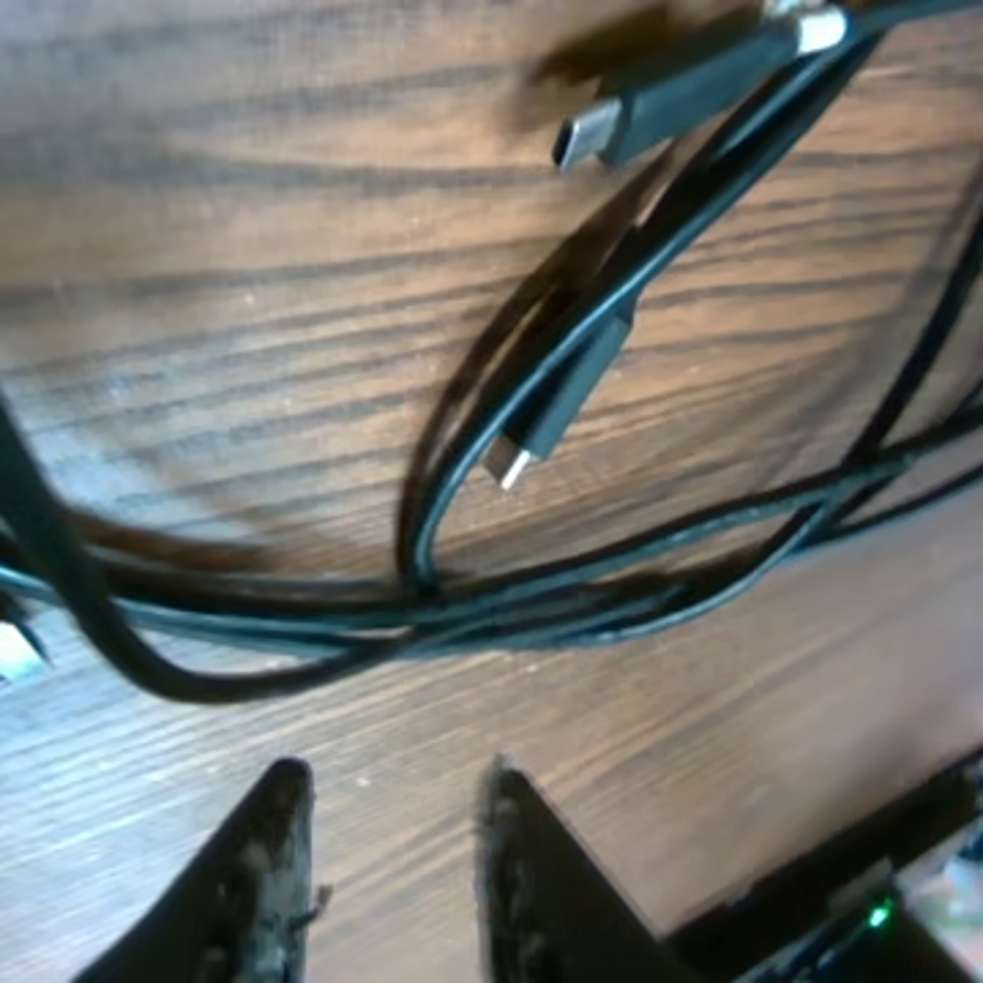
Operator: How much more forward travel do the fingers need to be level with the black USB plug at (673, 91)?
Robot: 4.6 centimetres.
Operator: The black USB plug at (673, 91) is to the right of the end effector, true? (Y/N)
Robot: Y.
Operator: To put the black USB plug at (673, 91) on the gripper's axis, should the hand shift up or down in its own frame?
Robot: Up.
